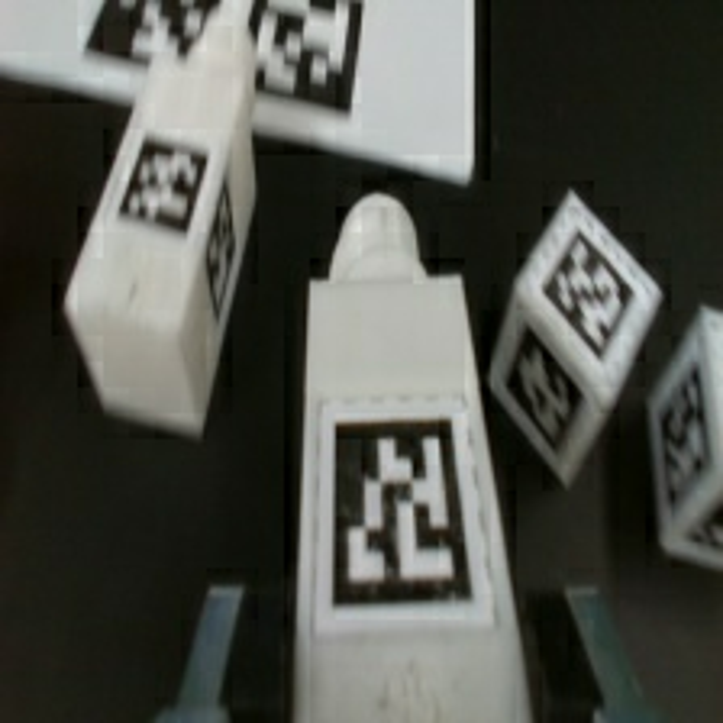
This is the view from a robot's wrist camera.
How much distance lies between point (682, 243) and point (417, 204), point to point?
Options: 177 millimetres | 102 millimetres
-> 102 millimetres
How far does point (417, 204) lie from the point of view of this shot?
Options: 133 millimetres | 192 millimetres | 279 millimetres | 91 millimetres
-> 192 millimetres
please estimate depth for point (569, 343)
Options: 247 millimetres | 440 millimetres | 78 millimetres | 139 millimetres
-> 139 millimetres
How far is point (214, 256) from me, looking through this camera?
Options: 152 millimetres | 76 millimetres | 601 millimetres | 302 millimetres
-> 152 millimetres
